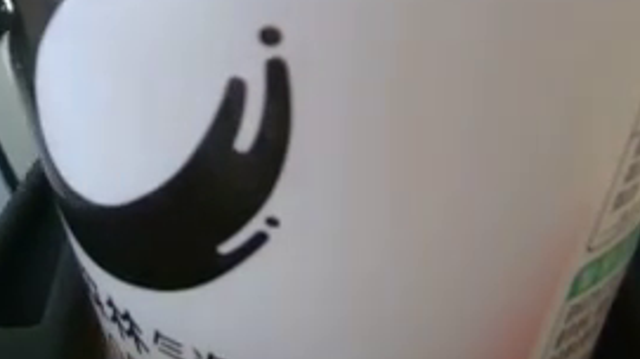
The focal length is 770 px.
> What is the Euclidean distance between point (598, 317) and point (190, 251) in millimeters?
41
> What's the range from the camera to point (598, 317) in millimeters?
80
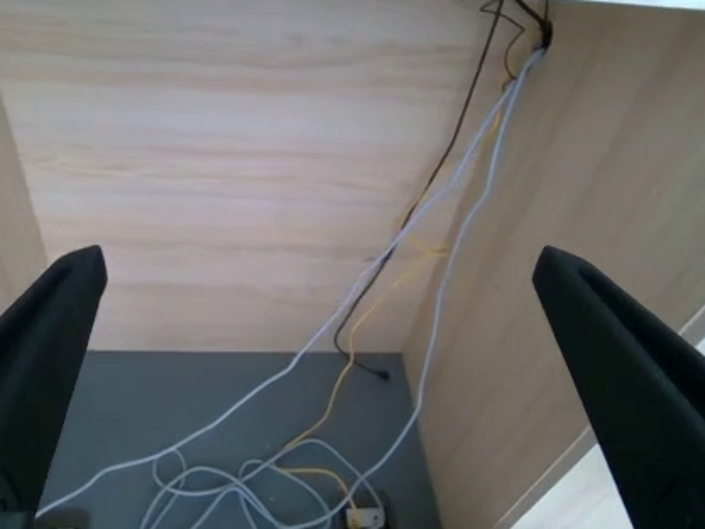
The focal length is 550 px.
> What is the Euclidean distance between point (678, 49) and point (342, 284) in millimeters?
636
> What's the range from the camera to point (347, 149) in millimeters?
889
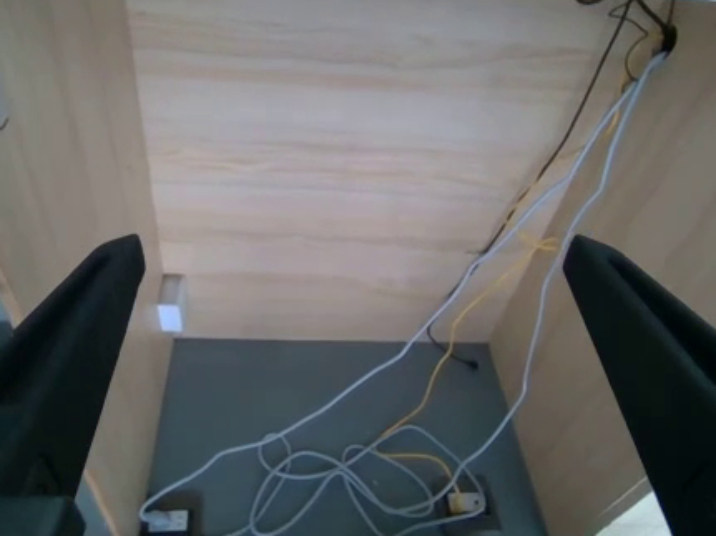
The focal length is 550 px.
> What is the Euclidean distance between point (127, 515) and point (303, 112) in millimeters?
645
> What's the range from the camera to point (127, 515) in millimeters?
808
